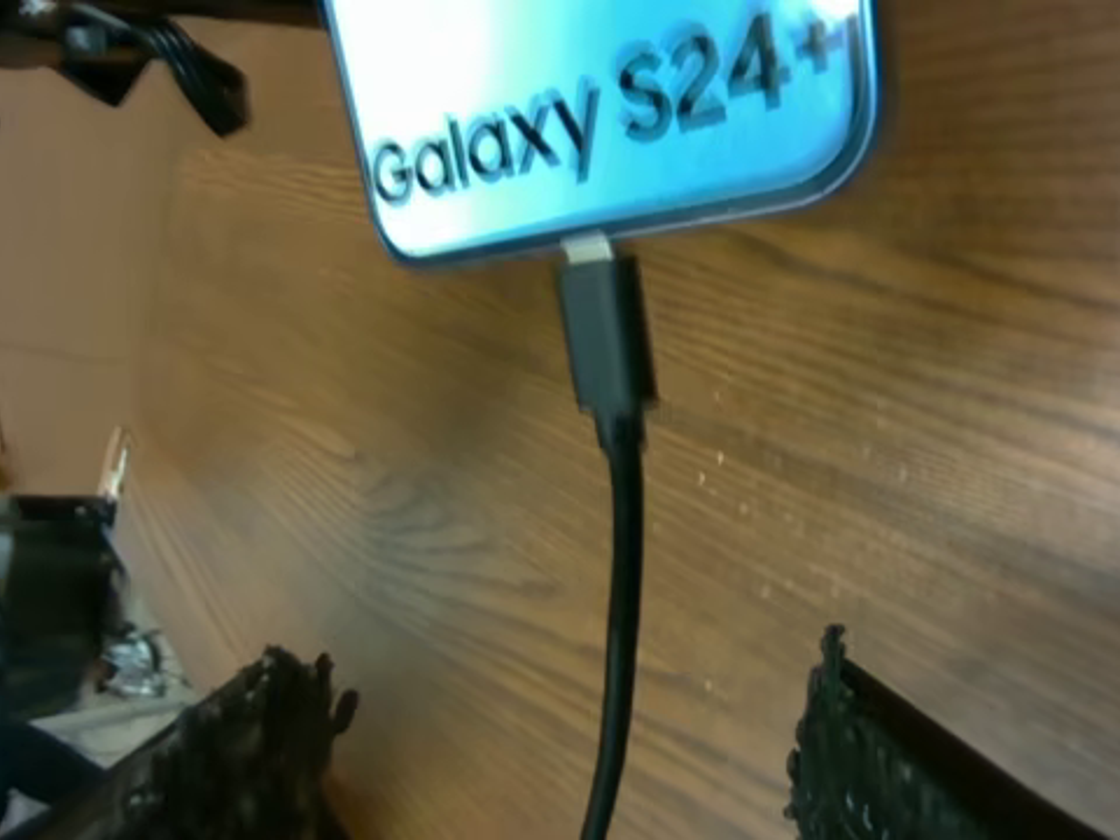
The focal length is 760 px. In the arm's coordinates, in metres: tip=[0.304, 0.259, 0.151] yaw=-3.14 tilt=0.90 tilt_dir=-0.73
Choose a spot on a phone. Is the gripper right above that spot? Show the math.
Phone: pixel (565, 117)
Where the gripper would land: (969, 595)
Offset right in the picture: about 0.011 m (as if seen from straight overhead; perspective puts the point's pixel left of the landing spot)
Offset up in the picture: about 0.067 m
Picture right, in the arm's axes = (cos(yaw), sin(yaw)) = (cos(-3.14), sin(-3.14)) = (-1.000, -0.002)
Picture up, in the arm's axes = (-sin(yaw), cos(yaw)) = (0.002, -1.000)
Move = offset right * picture right + offset up * picture up = 0.011 * (-1.000, -0.002) + 0.067 * (0.002, -1.000) = (-0.011, -0.067) m
New position = tip + move = (0.304, 0.259) + (-0.011, -0.067) = (0.293, 0.192) m
Distance to move = sqrt((-0.011)^2 + (-0.067)^2) = 0.068 m
Lined up (within 0.02 m)? 0.068 >= 0.02, so no
